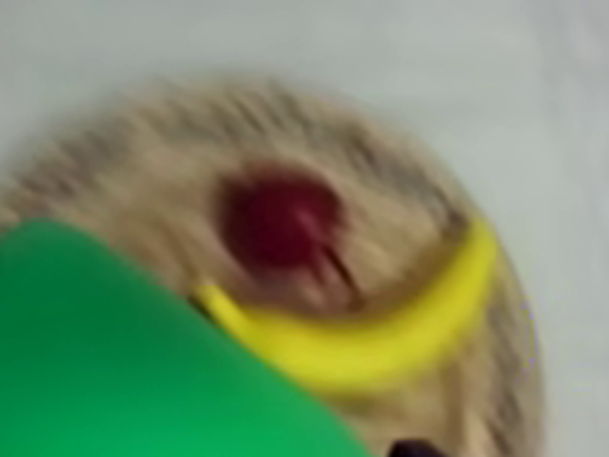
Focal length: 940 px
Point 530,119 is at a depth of 55.0 centimetres.
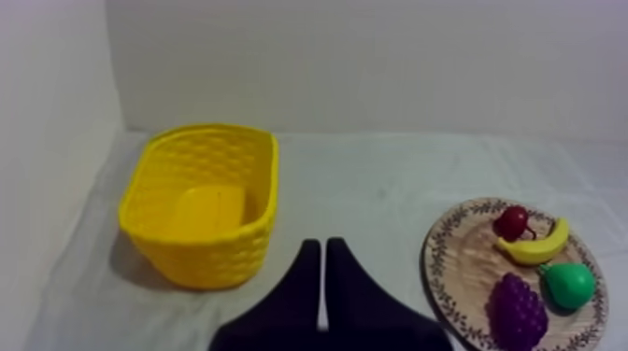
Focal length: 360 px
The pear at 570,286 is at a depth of 39.1 centimetres.
